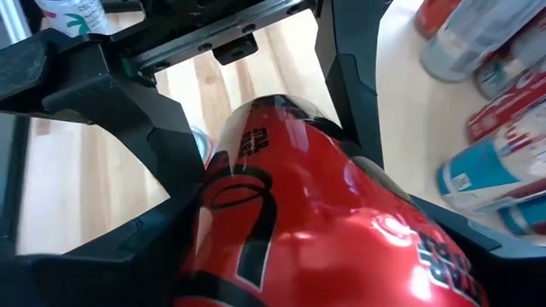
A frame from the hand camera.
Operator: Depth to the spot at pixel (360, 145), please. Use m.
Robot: 0.108m.
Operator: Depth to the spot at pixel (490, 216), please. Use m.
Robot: 0.235m.
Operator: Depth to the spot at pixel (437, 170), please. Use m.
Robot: 0.254m.
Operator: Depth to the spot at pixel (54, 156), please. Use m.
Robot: 0.365m.
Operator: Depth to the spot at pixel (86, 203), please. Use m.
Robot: 0.343m.
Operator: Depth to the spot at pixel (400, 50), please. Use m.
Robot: 0.324m.
